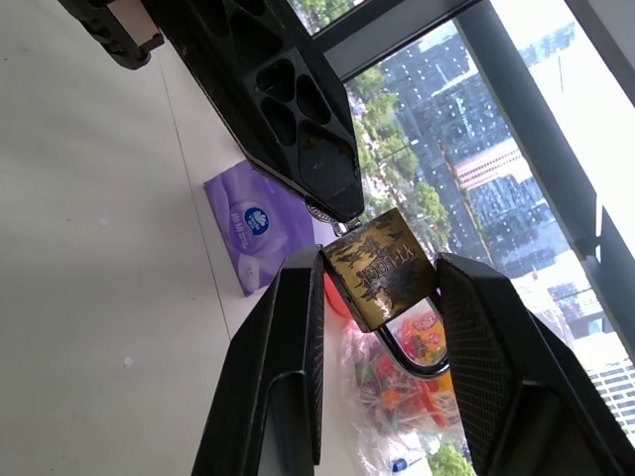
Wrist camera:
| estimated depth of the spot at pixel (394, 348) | 4.2 in. |
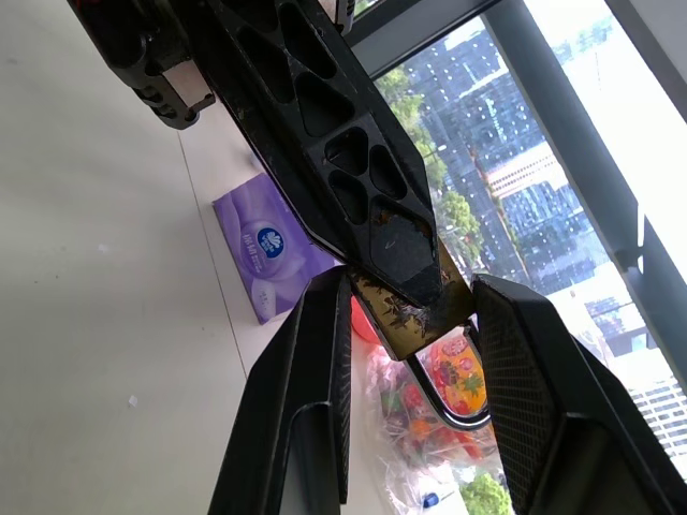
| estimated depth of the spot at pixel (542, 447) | 2.4 in. |
